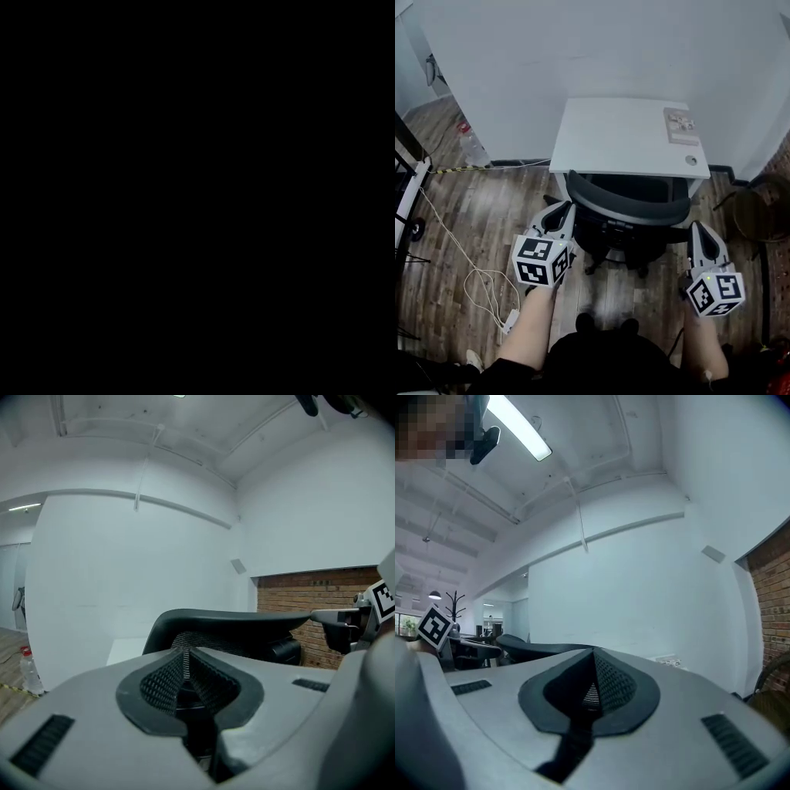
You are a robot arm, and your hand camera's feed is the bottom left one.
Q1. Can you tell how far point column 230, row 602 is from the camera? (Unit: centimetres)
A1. 154.8 centimetres

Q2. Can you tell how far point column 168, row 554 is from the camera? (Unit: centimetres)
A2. 110.7 centimetres

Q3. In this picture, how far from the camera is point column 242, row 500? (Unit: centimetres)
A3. 154.9 centimetres

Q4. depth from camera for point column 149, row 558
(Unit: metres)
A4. 1.010 metres

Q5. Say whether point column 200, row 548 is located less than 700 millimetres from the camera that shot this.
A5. No

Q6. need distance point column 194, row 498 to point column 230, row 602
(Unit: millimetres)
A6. 1421 millimetres

